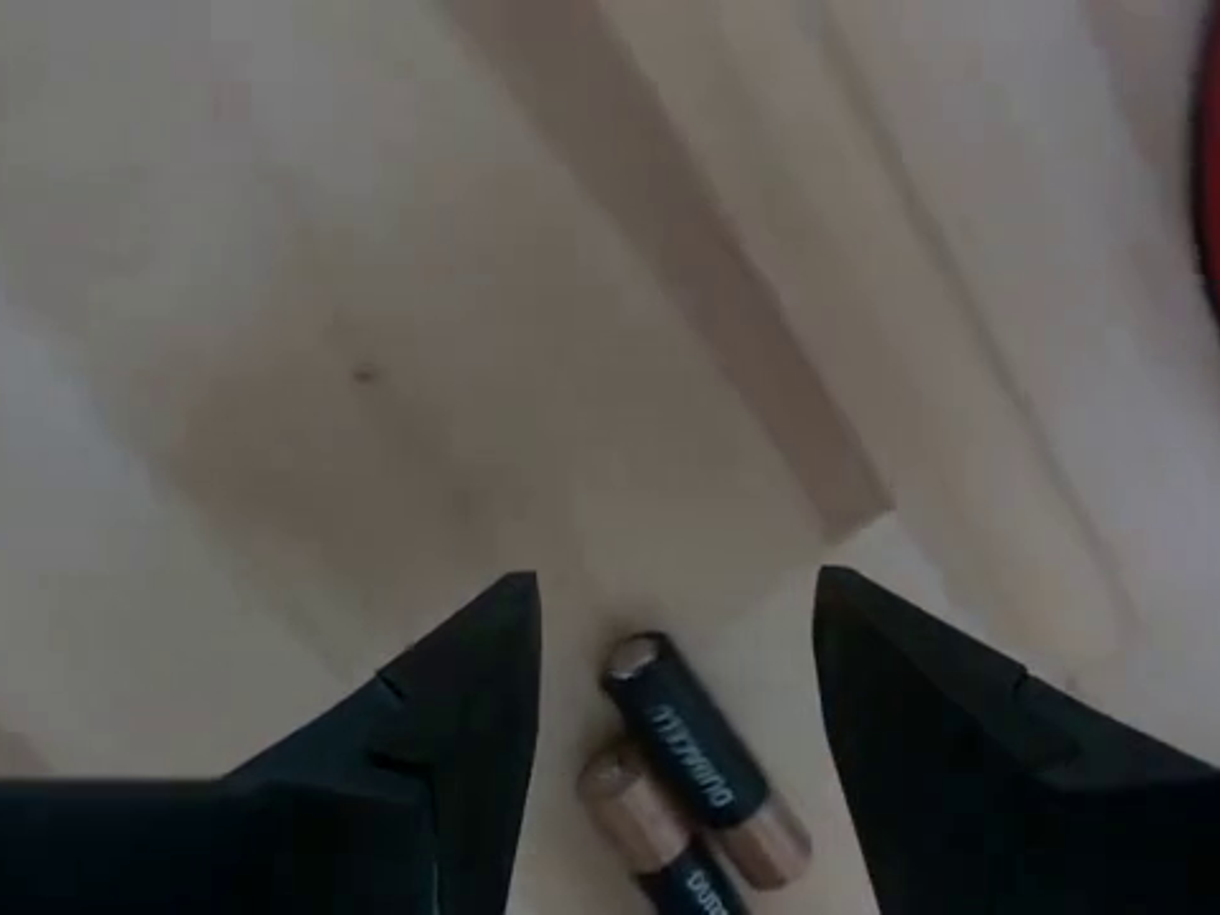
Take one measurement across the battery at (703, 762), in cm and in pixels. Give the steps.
Real span ~ 1.4 cm
Endpoints: (669, 788), (737, 739)
Span in pixels = sqrt((737 - 669)**2 + (788 - 739)**2) = 84 px
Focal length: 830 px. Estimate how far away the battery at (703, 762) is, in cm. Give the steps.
Depth = focal length * real span / span in pixels = 830 * 1.4 / 84 = 13.8 cm
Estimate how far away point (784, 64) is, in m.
0.119
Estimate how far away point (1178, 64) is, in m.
0.126
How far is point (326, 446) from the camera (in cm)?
12.2
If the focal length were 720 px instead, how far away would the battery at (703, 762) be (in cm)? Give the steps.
Depth = focal length * real span / span in pixels = 720 * 1.4 / 84 = 12.0 cm
